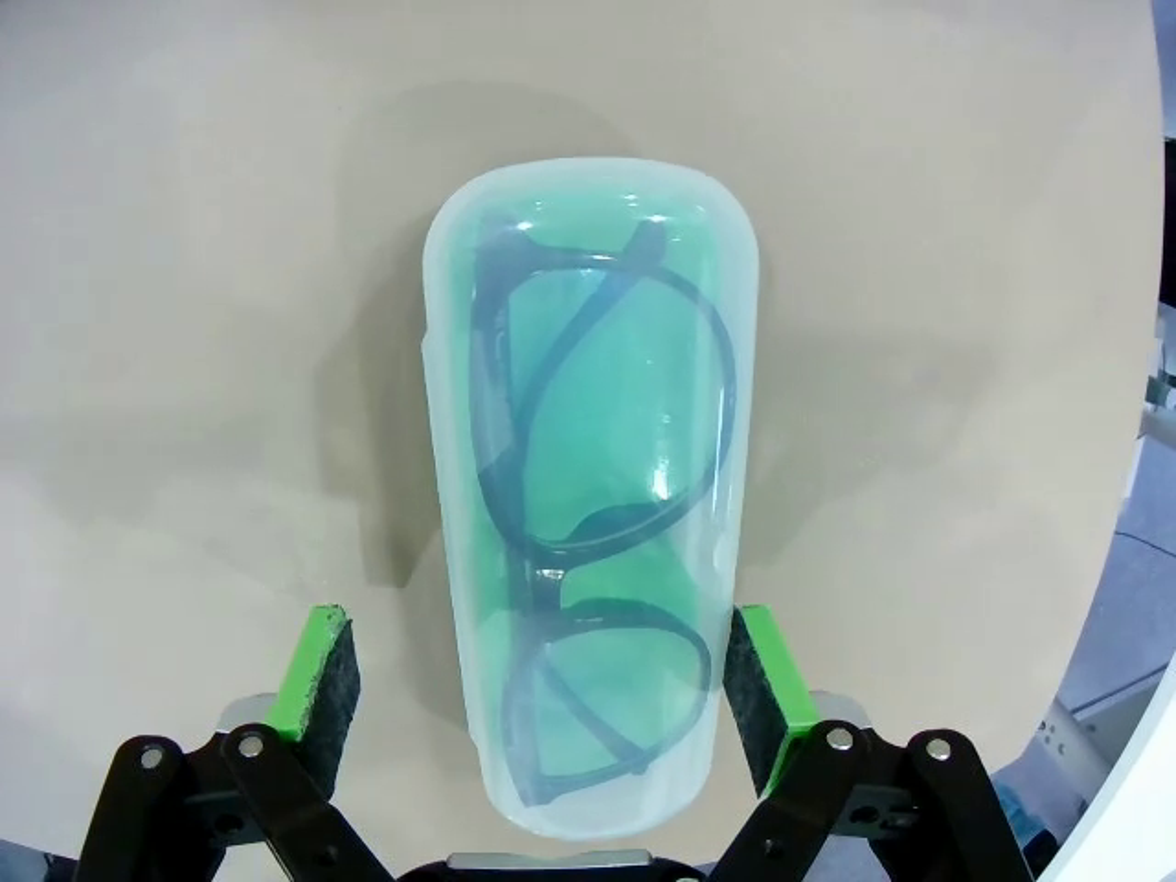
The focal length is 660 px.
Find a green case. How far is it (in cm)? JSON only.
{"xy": [585, 469], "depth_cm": 11.4}
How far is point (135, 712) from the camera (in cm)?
16.7
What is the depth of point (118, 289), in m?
0.123
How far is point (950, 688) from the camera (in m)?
0.201
